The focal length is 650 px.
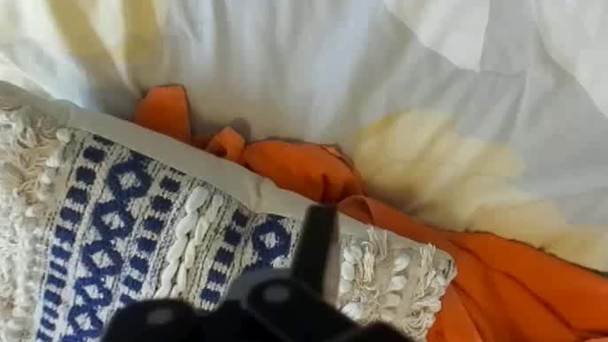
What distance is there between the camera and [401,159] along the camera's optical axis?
2.196 feet

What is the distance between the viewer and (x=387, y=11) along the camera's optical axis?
1.940 ft

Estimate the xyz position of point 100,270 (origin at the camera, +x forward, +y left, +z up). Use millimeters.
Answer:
(664, 196, -96)

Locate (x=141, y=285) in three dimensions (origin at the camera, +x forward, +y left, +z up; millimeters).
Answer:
(655, 155, -110)

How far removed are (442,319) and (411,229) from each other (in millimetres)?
102

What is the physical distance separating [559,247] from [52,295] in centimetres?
53.4

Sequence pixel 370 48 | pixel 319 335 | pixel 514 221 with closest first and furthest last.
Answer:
pixel 319 335 → pixel 370 48 → pixel 514 221

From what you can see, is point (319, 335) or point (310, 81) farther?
point (310, 81)

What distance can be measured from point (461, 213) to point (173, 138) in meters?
0.316

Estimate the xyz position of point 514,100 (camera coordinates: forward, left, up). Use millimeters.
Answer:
(604, -202, 68)

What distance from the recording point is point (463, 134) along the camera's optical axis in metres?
0.637

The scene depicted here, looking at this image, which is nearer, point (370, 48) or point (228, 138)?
point (370, 48)

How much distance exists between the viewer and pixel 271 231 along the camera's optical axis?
63.3cm

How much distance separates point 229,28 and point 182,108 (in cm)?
10.1

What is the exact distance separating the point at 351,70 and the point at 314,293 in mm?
529

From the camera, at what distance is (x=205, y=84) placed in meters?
0.682

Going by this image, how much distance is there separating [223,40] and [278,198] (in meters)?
0.165

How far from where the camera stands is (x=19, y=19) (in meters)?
0.694

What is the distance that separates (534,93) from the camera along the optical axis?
0.595m

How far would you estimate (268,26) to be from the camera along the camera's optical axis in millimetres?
631

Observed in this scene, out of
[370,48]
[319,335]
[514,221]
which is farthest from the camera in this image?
[514,221]

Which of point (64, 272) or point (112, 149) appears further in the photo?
point (64, 272)

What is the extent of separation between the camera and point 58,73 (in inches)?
28.25
